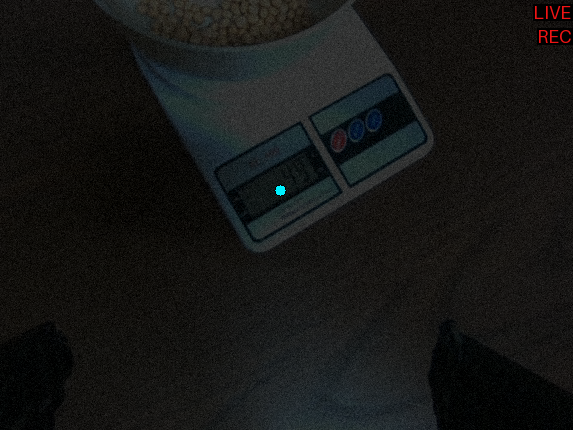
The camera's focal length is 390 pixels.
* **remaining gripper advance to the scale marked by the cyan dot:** 0.16 metres
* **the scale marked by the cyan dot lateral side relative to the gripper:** right
